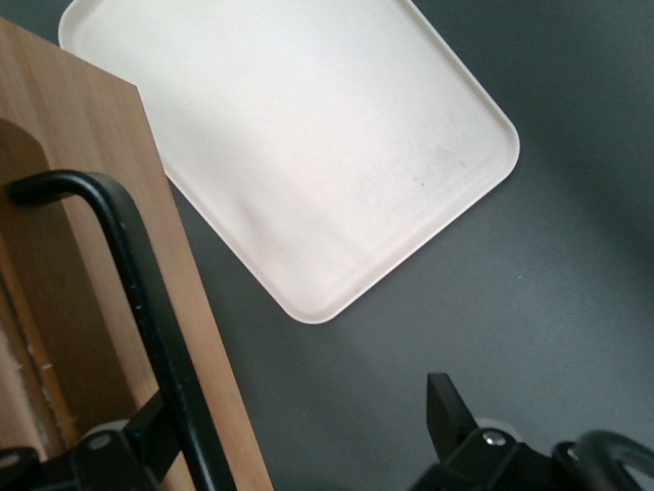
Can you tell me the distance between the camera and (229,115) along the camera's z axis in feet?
1.223

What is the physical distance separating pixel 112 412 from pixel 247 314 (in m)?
0.267

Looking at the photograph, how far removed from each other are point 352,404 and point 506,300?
0.613 ft

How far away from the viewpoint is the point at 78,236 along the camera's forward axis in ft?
0.473

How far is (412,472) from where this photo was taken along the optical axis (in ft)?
1.351

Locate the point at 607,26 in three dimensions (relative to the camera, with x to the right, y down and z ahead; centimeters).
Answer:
(23.2, -18.5, 32.9)

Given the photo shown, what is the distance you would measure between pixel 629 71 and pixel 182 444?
1.390ft

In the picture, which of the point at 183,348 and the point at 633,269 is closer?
the point at 183,348

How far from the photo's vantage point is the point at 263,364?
0.410 m

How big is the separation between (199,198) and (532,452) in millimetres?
355

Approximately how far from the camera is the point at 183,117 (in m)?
0.377

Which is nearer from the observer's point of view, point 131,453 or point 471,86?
point 131,453

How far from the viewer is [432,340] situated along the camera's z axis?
0.388m

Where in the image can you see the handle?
(133,277)

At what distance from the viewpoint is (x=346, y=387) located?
1.328ft

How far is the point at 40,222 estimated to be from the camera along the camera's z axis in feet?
0.425

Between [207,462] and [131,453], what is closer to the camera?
[131,453]

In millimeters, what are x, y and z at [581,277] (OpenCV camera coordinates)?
(233, 30, 364)
